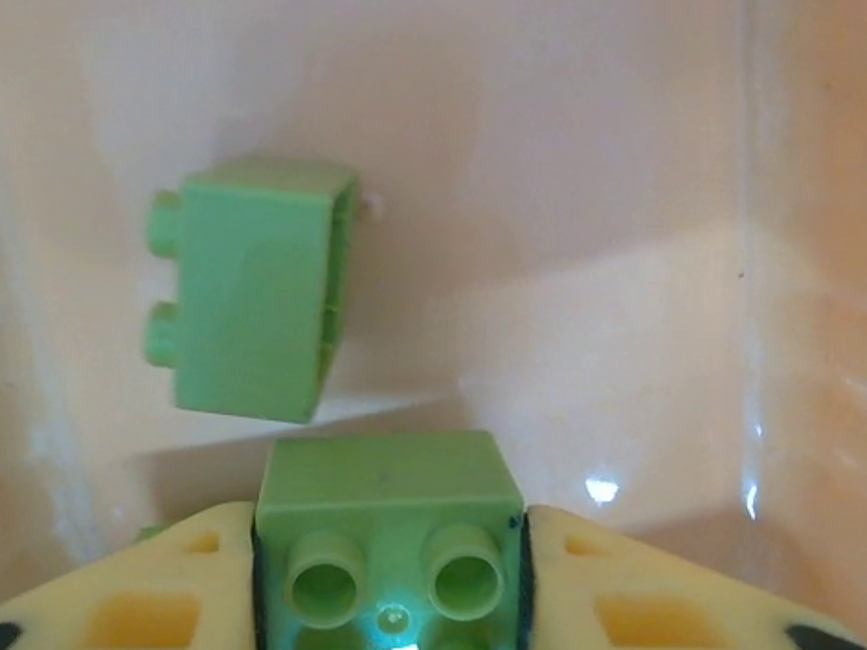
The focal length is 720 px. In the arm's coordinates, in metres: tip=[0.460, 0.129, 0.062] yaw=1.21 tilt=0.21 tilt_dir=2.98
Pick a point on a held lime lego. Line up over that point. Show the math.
Held lime lego: at (388, 511)
Spot straight below the gripper: (401, 544)
Gap right in the picture ≈ -0.001 m
Gap up in the picture ≈ 0.010 m
Picture right, in the arm's axes = (cos(yaw), sin(yaw)) = (cos(1.21), sin(1.21)) = (0.353, 0.936)
Picture up, in the arm's axes = (-sin(yaw), cos(yaw)) = (-0.936, 0.353)
Move = gap right × picture right + gap up × picture up = -0.001 × (0.353, 0.936) + 0.010 × (-0.936, 0.353) = (-0.010, 0.003) m
New position = tip + move = (0.460, 0.129) + (-0.010, 0.003) = (0.450, 0.132) m
Length of the move = √((-0.010)² + 0.003²) = 0.010 m
Already lined up (within 0.02 m)? 0.010 < 0.02, so yes
